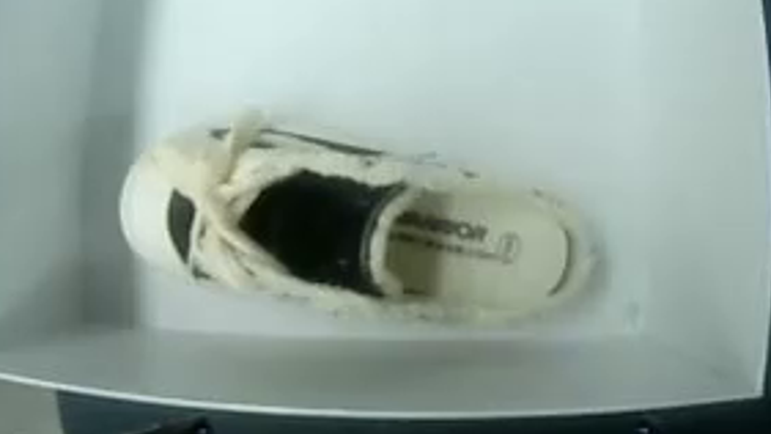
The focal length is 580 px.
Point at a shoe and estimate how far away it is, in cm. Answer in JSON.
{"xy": [248, 207], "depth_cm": 27.9}
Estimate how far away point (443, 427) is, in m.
0.34
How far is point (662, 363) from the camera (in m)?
0.27
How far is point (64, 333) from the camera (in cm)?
30.4
